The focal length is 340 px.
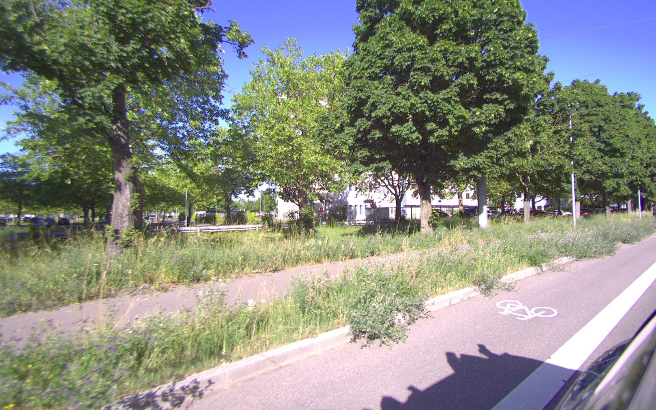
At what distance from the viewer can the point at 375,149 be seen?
44.1 ft

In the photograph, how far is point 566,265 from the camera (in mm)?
7943

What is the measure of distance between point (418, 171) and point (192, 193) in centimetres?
3833

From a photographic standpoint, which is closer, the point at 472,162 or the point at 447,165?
the point at 472,162

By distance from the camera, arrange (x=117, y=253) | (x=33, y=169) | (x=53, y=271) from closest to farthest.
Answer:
1. (x=53, y=271)
2. (x=117, y=253)
3. (x=33, y=169)

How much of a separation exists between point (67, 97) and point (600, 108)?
34609 millimetres

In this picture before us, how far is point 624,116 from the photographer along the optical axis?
90.9ft

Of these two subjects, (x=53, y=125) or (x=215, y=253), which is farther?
(x=53, y=125)

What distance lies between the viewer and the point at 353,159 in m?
14.5

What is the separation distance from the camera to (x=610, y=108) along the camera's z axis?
88.1 ft

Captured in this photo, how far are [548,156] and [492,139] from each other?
994 cm

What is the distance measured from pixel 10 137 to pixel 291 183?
101 feet

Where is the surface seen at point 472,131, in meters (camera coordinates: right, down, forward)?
(6.00, -2.72, 13.72)

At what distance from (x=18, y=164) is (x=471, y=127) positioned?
79.1 ft

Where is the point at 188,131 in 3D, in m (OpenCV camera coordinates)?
(-7.85, -3.91, 19.70)

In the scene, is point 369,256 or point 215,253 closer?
point 215,253

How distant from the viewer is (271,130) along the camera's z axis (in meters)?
19.6

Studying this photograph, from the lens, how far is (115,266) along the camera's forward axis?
6648 millimetres

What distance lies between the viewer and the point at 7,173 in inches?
2404

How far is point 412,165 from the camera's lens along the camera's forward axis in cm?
1431

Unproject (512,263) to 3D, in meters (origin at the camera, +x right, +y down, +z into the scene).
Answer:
(4.39, 1.38, 7.87)

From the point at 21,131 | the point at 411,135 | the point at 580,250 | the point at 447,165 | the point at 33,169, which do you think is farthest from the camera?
the point at 33,169

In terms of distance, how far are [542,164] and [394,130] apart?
39.5 feet
